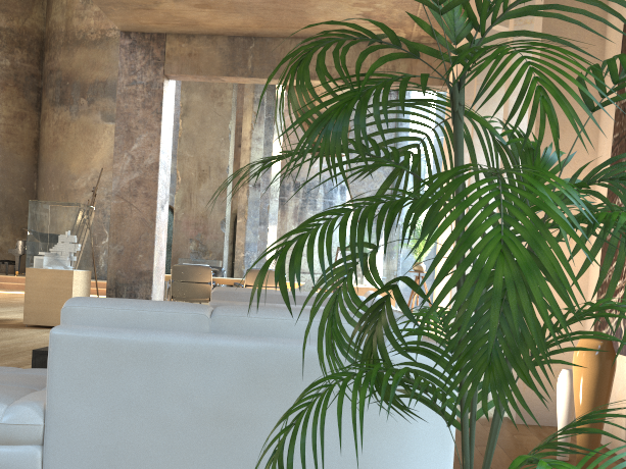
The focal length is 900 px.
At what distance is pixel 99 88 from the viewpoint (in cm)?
2549

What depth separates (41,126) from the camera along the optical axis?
27.0 meters

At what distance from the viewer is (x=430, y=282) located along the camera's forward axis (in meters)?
44.3

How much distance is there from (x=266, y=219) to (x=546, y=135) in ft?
47.1

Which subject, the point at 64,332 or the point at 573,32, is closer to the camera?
the point at 64,332

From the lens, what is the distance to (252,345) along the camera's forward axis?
114 inches

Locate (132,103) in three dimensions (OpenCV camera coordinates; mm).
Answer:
(-2352, -1698, 11756)

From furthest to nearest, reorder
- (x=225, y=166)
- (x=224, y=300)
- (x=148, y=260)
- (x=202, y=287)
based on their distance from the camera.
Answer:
(x=225, y=166) > (x=202, y=287) > (x=148, y=260) > (x=224, y=300)

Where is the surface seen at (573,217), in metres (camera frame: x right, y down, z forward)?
(0.45, -0.03, 1.58)

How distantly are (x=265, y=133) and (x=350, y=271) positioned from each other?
1778cm

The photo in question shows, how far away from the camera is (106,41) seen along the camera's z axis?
25.5 m

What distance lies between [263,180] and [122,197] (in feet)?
26.6

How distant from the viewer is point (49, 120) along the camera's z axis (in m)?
26.3

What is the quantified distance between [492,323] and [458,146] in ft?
2.03

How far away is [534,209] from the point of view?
2062 millimetres

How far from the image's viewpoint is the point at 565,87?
1690 millimetres

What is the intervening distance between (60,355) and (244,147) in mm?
15132

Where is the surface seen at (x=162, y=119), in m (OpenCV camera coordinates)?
(-1.96, -1.49, 11.79)

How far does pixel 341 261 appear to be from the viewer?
2031 millimetres

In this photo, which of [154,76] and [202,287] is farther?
[202,287]

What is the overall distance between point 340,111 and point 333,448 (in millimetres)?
1319

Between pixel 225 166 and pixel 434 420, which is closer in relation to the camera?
pixel 434 420

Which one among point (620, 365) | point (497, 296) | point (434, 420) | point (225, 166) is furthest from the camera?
point (225, 166)
